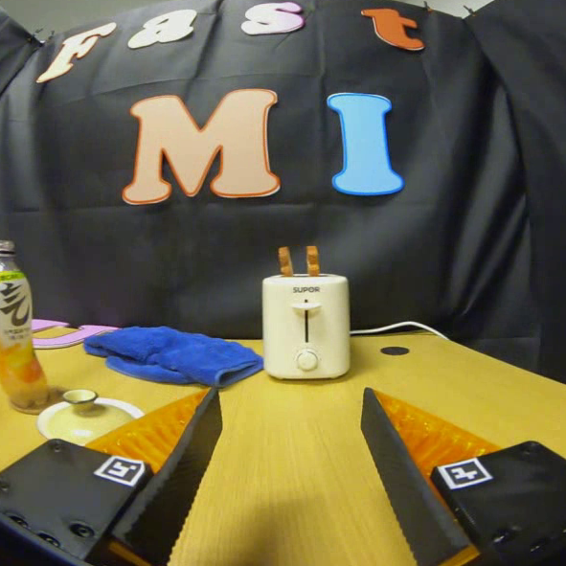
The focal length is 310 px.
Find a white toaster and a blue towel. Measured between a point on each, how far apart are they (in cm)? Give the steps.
White toaster: at (305, 300), depth: about 41.0 cm
Blue towel: at (161, 355), depth: about 44.0 cm
Gap across the image: about 26.0 cm
Depth gap = 44.0 - 41.0 = 3.0 cm
Total distance = sqrt(gap across the image^2 + depth gap^2) = sqrt(26.0^2 + 3.0^2) = 26.2 cm
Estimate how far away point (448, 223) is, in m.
0.633
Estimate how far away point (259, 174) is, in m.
0.662
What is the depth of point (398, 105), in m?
0.661
